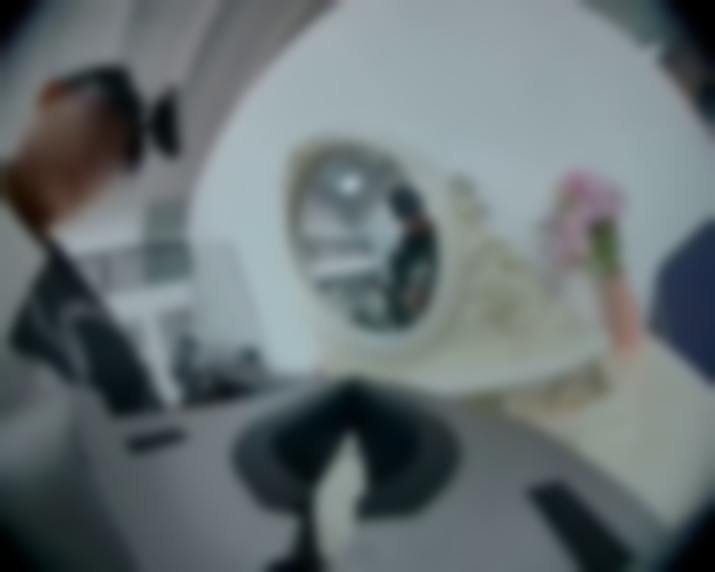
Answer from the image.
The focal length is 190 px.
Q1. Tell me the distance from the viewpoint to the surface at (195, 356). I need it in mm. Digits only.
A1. 142

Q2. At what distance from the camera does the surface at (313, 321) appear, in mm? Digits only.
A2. 649

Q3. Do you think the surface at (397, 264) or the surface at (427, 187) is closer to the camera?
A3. surface at (427, 187)

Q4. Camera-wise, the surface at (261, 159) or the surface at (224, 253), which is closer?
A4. surface at (261, 159)

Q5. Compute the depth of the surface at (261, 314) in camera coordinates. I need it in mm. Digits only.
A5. 993

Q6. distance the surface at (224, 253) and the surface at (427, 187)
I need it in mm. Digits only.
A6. 1307

